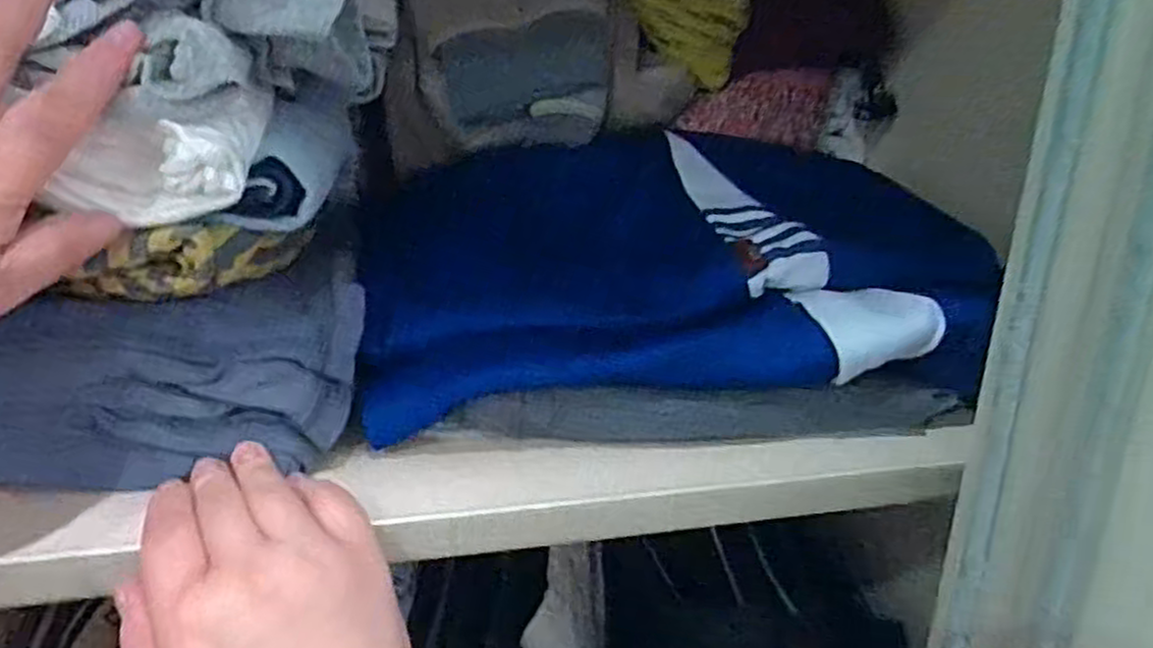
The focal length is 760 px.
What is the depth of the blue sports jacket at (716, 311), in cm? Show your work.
Endpoints: (363, 319), (1002, 265)
Real size ~ 34.8 cm
Size in pixels = sqrt((1002 - 363)**2 + (319 - 265)**2) = 641 px
Depth = focal length * real size / size in pixels = 760 * 34.8 / 641 = 41.3 cm
